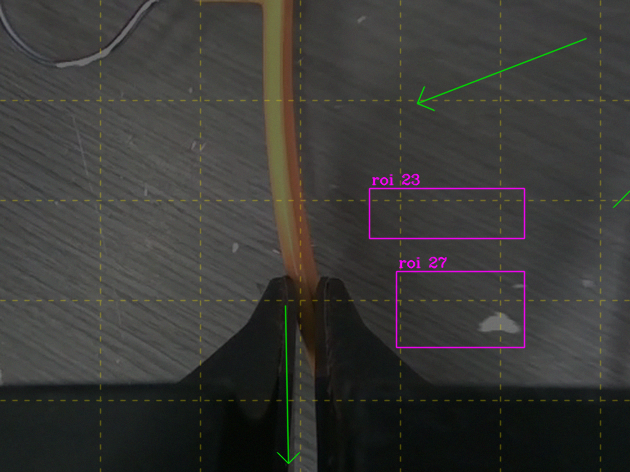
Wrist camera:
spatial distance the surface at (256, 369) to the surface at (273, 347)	0.010m
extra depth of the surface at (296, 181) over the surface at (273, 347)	0.057m
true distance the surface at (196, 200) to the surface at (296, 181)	0.041m
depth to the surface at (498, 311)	0.162m
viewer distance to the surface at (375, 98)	0.162m
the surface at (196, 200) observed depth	0.177m
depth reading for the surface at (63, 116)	0.182m
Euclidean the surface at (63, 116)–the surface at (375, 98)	0.102m
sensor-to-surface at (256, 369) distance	0.085m
